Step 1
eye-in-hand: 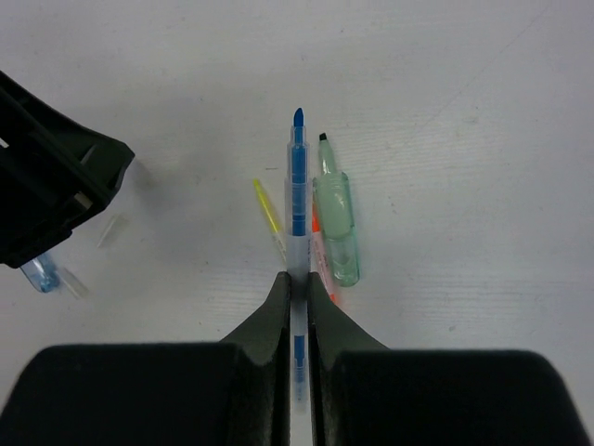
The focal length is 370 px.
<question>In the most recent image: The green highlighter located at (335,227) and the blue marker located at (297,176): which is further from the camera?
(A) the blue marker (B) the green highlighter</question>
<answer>B</answer>
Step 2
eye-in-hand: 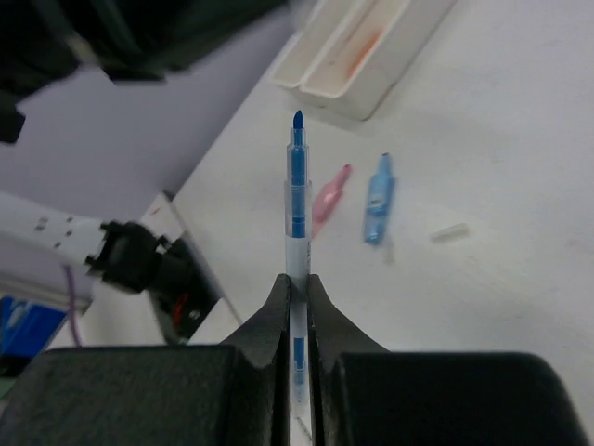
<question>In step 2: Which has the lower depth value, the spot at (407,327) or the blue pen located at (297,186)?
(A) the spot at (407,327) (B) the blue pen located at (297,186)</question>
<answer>B</answer>
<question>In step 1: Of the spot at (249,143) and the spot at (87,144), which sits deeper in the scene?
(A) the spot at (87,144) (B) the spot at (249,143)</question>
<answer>B</answer>
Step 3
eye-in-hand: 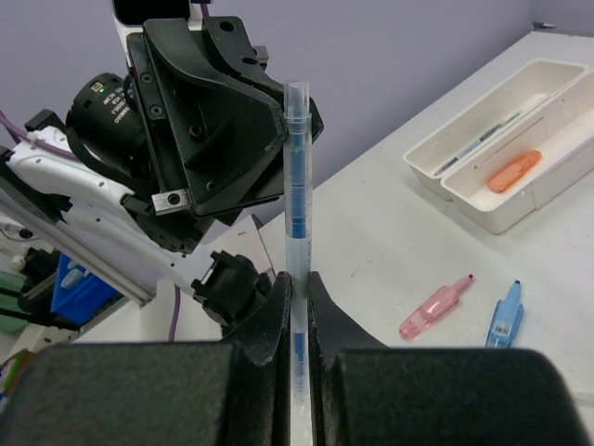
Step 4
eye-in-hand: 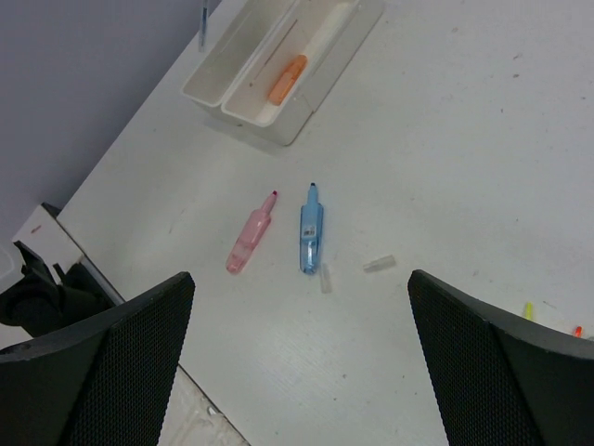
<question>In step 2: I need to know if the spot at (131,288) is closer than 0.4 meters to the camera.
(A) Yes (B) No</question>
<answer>B</answer>
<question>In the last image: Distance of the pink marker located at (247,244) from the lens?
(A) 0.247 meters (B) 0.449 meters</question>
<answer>B</answer>
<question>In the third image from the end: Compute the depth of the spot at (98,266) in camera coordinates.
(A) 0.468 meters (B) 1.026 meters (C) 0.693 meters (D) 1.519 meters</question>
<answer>A</answer>
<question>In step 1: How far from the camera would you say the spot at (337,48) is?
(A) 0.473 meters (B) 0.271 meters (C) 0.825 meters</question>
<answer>B</answer>
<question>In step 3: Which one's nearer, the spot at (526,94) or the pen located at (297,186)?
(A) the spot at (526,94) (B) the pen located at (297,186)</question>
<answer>B</answer>
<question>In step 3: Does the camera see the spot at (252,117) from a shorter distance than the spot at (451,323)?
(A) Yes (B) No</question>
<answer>A</answer>
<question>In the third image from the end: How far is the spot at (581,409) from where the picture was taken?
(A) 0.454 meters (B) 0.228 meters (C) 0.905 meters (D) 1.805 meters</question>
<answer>B</answer>
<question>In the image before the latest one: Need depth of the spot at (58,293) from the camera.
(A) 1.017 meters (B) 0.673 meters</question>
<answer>A</answer>
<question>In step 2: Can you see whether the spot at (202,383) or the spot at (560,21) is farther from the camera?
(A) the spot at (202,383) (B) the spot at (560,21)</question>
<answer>B</answer>
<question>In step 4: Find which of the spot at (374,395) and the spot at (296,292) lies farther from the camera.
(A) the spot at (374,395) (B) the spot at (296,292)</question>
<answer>B</answer>
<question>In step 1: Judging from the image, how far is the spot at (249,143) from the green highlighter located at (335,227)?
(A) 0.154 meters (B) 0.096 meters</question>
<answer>B</answer>
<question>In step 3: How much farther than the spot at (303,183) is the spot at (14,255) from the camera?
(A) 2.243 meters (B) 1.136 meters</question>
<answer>B</answer>
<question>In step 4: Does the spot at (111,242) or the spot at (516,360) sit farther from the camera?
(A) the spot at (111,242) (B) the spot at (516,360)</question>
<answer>A</answer>
